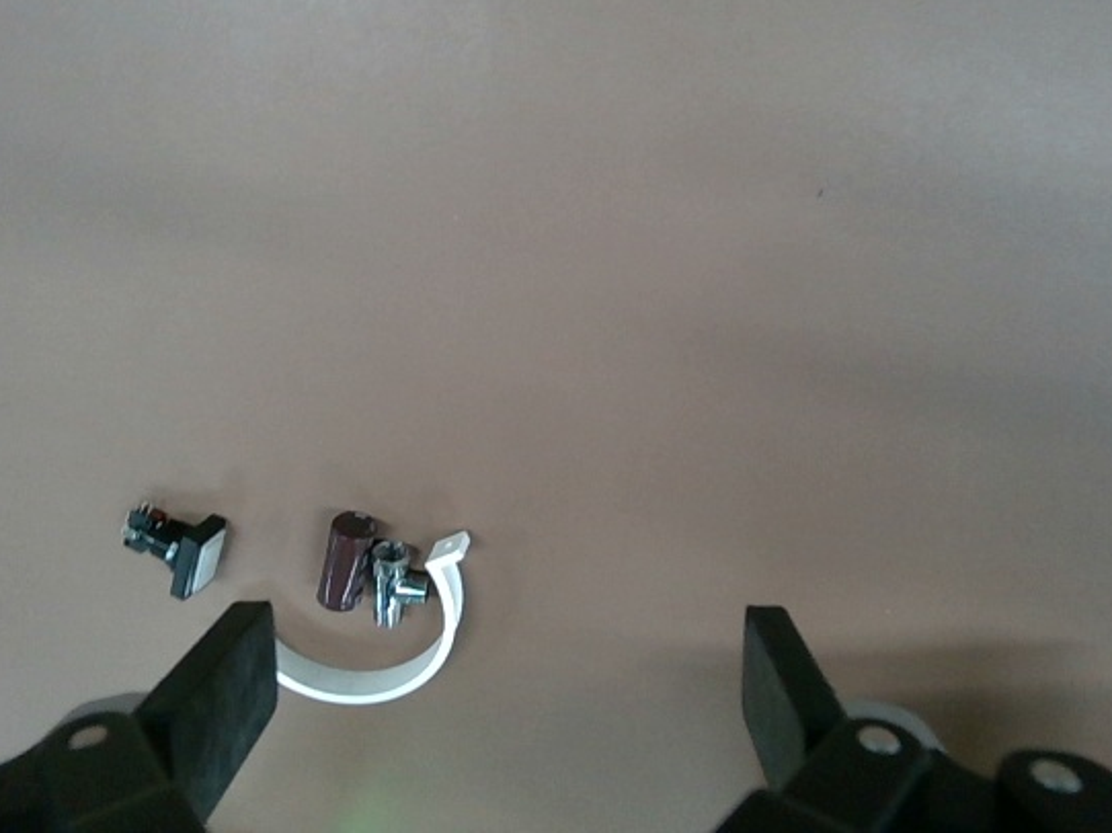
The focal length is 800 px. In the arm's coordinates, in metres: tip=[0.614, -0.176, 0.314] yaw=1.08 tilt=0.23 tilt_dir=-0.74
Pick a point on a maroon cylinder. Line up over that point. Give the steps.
Maroon cylinder: pixel (353, 530)
Where the gripper would land: (570, 288)
Offset right in the image ≈ -0.143 m
Offset up in the image ≈ -0.158 m
Image right, in the arm's axes = (cos(yaw), sin(yaw)) = (cos(1.08), sin(1.08)) = (0.471, 0.882)
Image up, in the arm's axes = (-sin(yaw), cos(yaw)) = (-0.882, 0.471)
Move = offset right × image right + offset up × image up = -0.143 × (0.471, 0.882) + (-0.158) × (-0.882, 0.471) = (0.072, -0.201) m
New position = tip + move = (0.614, -0.176) + (0.072, -0.201) = (0.686, -0.377) m
Length of the move = √(0.072² + (-0.201)²) = 0.214 m
Lined up already (within 0.02 m)? 0.214 ≥ 0.02, so no
